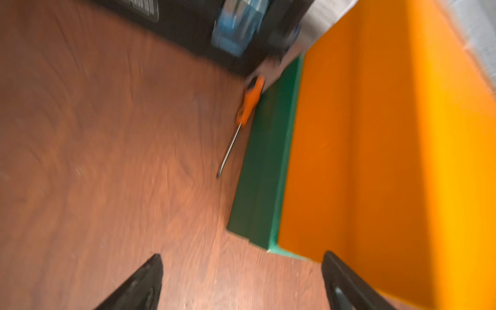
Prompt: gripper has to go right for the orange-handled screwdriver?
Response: yes

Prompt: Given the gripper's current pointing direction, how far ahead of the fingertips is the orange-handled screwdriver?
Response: Close to 28.8 centimetres.

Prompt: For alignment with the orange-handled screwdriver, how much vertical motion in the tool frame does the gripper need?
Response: Target offset 5.3 centimetres up.

